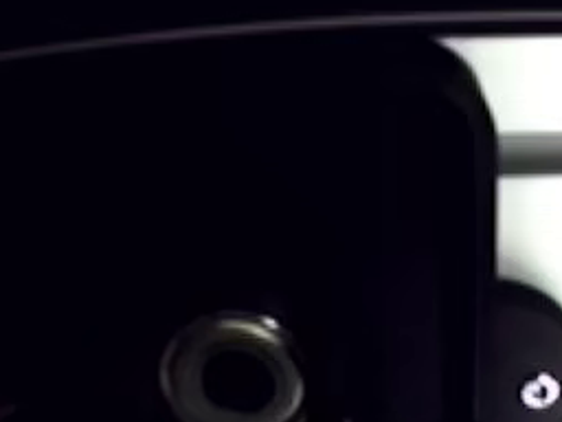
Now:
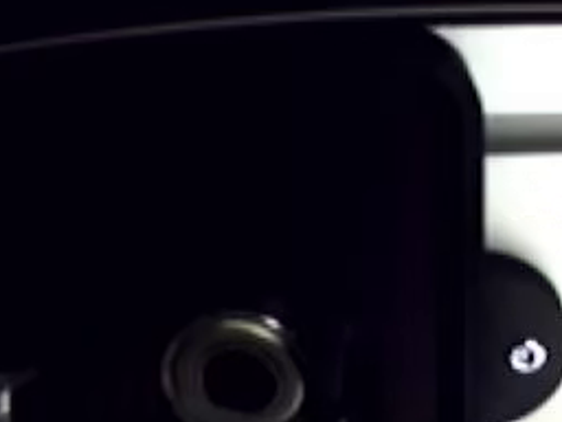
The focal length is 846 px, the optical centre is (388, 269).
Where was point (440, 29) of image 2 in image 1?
[448, 41]
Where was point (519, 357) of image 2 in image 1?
[531, 391]
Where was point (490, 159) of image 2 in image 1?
[503, 180]
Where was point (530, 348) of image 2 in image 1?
[543, 383]
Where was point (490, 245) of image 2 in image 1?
[503, 272]
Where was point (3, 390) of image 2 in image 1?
out of view
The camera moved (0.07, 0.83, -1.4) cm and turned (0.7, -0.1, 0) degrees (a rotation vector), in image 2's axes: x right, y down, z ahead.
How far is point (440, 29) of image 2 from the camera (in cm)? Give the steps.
Match in image 1: (448, 41)
Lens distortion: too large to triangulate
Depth by eye ≈ 16.9 cm
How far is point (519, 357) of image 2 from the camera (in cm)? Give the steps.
Match in image 1: (531, 391)
Lens distortion: small
With the camera's turn undone = (531, 391) rotated by (-0.7, 0.1, 0) degrees = (533, 402)
Parallax in y = 402 - 357 = 45 px
Pixels from centre = 402 - 269 = 133 px
Depth = (focal length · move down - pixels from centre · move ahead) / parallax = (846 · 0.83 - 133 · (-1.4)) / 45 = (702.18 - (-186.2)) / 45 = 888.38 / 45 = 19.7 cm
